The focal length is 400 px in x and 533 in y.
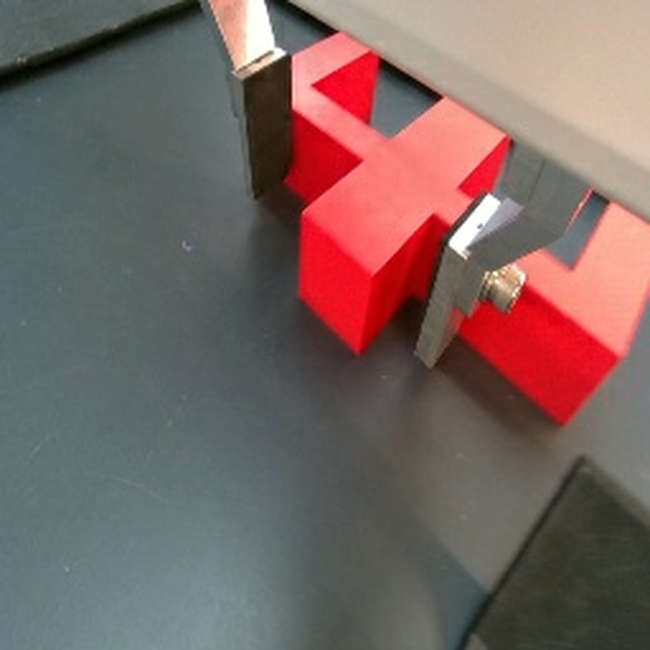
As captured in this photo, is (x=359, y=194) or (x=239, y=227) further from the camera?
(x=239, y=227)

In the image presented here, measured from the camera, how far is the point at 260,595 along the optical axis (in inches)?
3.99

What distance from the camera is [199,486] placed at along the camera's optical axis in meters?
0.114

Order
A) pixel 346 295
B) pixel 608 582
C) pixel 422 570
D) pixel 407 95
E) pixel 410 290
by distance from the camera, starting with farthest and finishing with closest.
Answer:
pixel 407 95
pixel 410 290
pixel 346 295
pixel 422 570
pixel 608 582

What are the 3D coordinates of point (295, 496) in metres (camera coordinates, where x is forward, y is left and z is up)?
(0.115, 0.006, -0.036)

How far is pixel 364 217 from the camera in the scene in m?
0.129

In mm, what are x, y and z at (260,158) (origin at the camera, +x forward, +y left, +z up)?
(167, 24, 53)

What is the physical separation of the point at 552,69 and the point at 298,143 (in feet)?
0.398

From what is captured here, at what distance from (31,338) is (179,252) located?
2.15 inches

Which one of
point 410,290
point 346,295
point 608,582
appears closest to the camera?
point 608,582

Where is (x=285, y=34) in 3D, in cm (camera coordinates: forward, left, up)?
(26.1, 2.1, 14.6)

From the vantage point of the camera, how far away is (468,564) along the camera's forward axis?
0.109m

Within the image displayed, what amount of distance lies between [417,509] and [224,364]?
7.0cm

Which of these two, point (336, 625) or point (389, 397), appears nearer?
point (336, 625)

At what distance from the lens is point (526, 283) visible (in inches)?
4.74

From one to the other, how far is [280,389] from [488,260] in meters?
0.070

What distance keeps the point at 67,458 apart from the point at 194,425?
36 millimetres

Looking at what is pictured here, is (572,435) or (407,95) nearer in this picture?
(572,435)

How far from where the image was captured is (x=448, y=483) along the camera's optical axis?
0.120m

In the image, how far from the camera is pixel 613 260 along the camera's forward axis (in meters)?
0.128

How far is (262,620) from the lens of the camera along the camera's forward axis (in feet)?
0.324

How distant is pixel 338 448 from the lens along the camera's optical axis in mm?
123

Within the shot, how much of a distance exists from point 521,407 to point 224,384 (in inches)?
3.95
